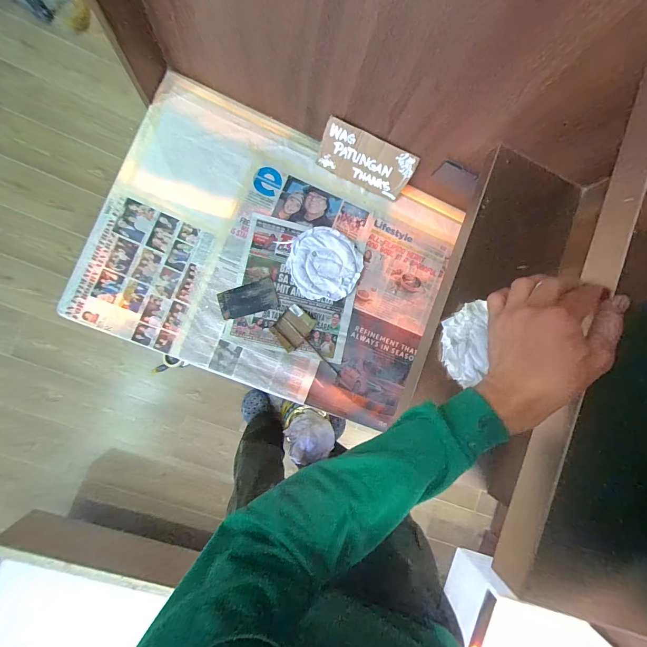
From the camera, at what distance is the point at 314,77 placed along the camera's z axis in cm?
61.3

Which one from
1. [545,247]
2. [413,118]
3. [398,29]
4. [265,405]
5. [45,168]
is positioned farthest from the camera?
[45,168]

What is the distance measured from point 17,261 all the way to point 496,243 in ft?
8.88

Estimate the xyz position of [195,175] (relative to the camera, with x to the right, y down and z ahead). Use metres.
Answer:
(-0.313, -0.362, 0.766)

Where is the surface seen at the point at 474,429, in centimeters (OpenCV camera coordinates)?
(13.0, 9.1, 27.1)

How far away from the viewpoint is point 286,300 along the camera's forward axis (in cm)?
79.8

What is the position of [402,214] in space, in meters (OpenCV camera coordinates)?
(0.211, -0.289, 0.832)

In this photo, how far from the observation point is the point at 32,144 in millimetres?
1535

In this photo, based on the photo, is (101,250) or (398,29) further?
(101,250)

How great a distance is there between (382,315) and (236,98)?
0.65 metres

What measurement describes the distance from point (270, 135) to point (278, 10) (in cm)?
27.2

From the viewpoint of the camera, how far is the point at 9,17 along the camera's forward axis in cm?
142.3

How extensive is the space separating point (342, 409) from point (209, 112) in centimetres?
80.3

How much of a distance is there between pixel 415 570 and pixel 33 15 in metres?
2.55

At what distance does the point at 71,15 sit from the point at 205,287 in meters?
1.85

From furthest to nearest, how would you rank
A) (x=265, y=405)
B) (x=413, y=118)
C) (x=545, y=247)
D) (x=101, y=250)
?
(x=265, y=405) → (x=101, y=250) → (x=413, y=118) → (x=545, y=247)

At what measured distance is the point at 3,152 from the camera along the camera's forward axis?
4.833ft

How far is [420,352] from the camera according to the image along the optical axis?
0.60 metres

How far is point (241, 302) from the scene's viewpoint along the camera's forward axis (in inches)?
31.02

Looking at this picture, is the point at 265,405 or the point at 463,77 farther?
the point at 265,405

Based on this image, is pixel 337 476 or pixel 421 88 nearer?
pixel 337 476

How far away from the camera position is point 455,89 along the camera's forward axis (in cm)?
54.7

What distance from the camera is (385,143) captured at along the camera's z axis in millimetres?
709
